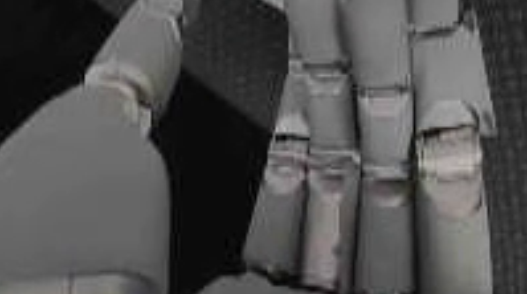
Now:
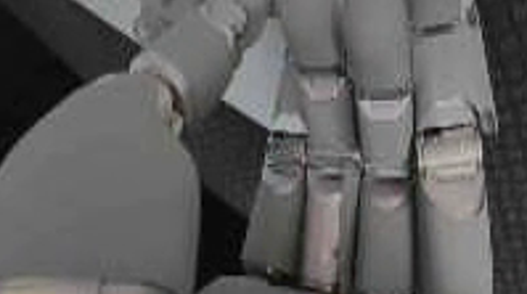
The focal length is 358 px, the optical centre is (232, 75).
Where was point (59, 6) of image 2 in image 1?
out of view
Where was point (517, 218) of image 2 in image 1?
[499, 79]
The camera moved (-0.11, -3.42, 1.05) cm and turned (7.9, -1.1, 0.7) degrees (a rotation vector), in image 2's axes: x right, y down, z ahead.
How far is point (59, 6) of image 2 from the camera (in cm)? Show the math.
Match in image 1: out of view, so can't triangulate
Depth by eye ~ 33.9 cm
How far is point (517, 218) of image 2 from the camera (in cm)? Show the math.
Match in image 1: (499, 79)
Lens distortion: too large to triangulate
Depth by eye ~ 13.1 cm
